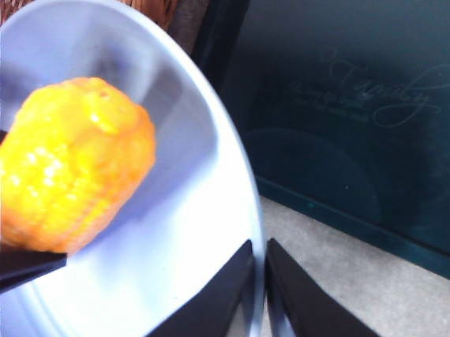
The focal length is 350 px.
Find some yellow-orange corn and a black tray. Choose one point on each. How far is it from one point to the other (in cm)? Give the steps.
Yellow-orange corn: pixel (73, 164), depth ≈ 12.1 cm
Black tray: pixel (371, 110), depth ≈ 21.0 cm
Gap across the image ≈ 13.3 cm
Depth gap = 21.0 - 12.1 = 8.9 cm
Straight-line distance = sqrt(gap across the image^2 + depth gap^2) = sqrt(13.3^2 + 8.9^2) = 16.0 cm
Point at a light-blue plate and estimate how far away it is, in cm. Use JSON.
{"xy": [198, 213], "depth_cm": 14.7}
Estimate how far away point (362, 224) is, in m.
0.20
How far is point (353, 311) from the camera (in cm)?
20.4
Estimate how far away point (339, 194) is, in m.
0.21
